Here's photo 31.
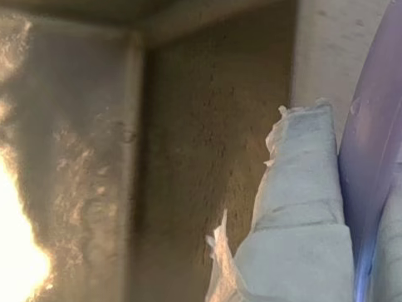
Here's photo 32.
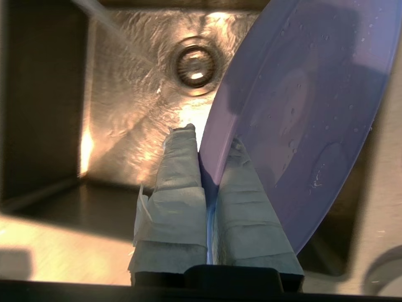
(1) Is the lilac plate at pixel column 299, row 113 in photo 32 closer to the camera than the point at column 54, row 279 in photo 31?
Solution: yes
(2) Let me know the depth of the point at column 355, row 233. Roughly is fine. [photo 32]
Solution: 13 inches
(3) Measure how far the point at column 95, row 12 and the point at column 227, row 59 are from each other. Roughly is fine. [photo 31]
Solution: 5 inches
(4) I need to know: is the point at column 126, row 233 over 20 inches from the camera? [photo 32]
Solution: no
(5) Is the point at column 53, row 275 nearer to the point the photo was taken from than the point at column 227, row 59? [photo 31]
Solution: no
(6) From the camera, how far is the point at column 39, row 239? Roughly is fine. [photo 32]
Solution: 15 inches
